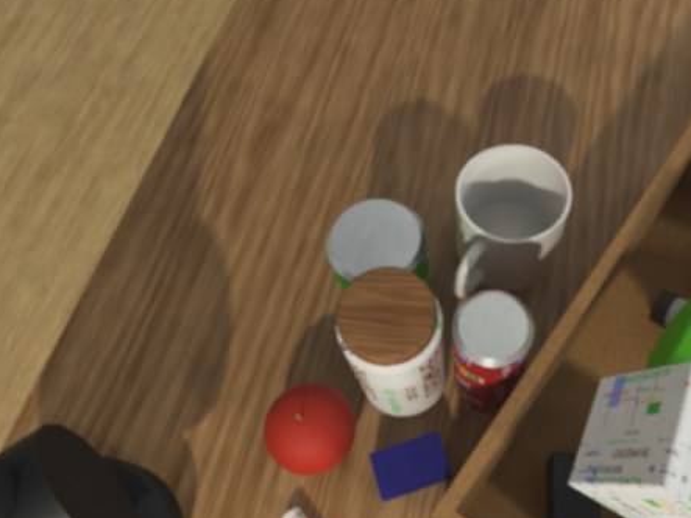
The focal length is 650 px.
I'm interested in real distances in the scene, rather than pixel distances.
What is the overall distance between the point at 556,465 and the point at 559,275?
178mm

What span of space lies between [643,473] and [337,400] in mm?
254

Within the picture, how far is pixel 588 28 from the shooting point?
0.675 metres

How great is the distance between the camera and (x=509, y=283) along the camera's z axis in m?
0.543

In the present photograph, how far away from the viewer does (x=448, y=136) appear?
0.641m

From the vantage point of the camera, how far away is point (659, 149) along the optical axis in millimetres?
595

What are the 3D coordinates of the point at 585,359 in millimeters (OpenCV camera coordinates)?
(200, 84, 514)

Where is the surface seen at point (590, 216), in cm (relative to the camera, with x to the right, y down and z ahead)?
(22.7, -4.0, 57.5)

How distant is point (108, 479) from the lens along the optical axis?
1.520 ft

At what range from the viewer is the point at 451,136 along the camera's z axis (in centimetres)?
64.0

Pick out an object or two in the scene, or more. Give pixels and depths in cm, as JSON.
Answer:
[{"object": "mug", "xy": [509, 209], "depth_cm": 58.8}, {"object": "can", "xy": [490, 348], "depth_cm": 39.9}]

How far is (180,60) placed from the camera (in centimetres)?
160.8

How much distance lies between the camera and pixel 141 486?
50.0cm
